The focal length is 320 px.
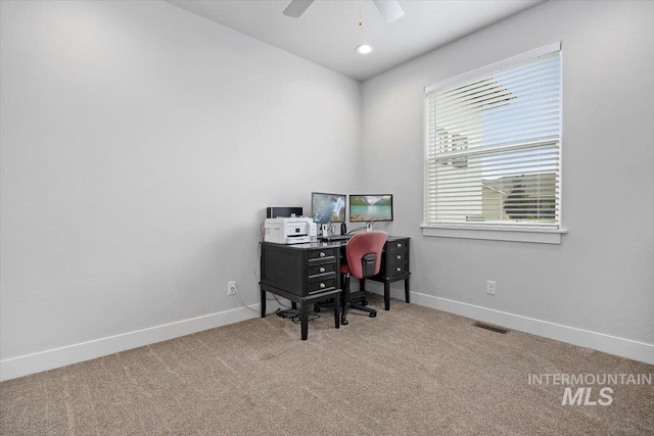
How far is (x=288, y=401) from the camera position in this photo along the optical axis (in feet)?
5.88

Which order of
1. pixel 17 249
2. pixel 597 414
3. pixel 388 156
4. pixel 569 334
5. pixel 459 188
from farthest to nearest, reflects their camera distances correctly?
1. pixel 388 156
2. pixel 459 188
3. pixel 569 334
4. pixel 17 249
5. pixel 597 414

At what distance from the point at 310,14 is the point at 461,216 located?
93.7 inches

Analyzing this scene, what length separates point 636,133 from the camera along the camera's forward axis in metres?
2.24

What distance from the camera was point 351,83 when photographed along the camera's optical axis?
4.12 metres

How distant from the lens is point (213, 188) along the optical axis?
115 inches

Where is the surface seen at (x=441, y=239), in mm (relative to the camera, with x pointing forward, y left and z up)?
(3418, -1223, -228)

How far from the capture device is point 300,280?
2695 millimetres

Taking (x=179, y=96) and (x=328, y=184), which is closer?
(x=179, y=96)

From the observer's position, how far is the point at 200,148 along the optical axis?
2848 millimetres

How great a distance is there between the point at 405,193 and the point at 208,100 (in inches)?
89.7

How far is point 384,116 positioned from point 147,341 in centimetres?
337

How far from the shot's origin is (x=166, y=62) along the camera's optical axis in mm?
2658

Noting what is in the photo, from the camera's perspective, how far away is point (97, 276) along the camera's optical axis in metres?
2.36

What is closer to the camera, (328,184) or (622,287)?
(622,287)

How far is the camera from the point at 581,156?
248cm

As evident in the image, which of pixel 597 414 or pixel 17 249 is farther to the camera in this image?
pixel 17 249

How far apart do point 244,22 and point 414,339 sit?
314 centimetres

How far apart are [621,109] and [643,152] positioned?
34cm

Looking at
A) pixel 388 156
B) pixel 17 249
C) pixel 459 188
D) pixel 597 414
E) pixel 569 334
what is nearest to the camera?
pixel 597 414

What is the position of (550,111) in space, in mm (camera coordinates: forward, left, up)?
(2662, -1850, 880)

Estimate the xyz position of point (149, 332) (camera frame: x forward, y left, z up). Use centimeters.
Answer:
(257, 142, -92)

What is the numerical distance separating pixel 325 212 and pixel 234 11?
1985 mm
